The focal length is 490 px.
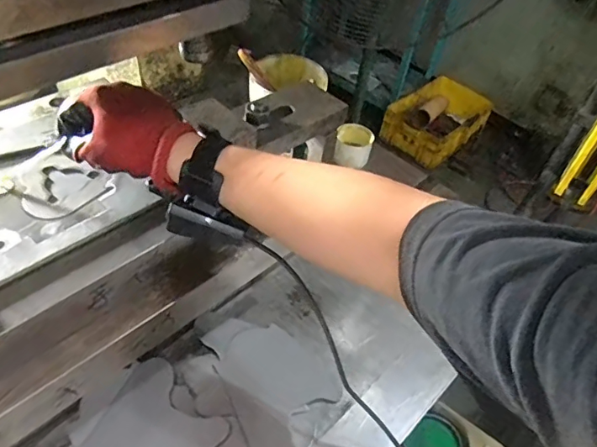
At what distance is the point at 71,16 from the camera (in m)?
0.277

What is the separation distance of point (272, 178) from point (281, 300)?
313 millimetres

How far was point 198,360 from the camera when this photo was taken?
56.7cm

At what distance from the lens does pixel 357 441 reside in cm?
54.4

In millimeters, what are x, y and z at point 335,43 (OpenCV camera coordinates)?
(201, -967, 2640)

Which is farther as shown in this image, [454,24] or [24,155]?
[454,24]

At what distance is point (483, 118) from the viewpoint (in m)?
2.489

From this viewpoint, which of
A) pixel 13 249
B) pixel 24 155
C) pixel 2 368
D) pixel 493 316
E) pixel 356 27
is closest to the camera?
pixel 493 316

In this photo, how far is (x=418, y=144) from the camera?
243.1cm

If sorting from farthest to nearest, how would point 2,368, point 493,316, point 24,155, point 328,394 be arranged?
point 328,394
point 24,155
point 2,368
point 493,316

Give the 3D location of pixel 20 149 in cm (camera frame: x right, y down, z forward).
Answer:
(-29.4, -7.9, 52.1)

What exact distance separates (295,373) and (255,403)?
62 mm

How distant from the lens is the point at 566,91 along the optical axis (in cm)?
227.9

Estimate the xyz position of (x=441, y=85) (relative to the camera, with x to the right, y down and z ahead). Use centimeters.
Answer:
(79.2, -76.4, 272.2)

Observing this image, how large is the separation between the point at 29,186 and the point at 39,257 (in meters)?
0.098

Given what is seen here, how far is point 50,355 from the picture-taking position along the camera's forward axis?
41.1 centimetres

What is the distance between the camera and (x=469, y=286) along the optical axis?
0.925ft

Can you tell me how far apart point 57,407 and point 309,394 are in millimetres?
263

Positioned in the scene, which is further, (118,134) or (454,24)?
(454,24)

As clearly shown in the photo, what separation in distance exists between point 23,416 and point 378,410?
0.358 meters

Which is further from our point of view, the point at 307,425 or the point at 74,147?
the point at 307,425

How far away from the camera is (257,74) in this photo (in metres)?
0.857

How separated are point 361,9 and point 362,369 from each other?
2.054 m
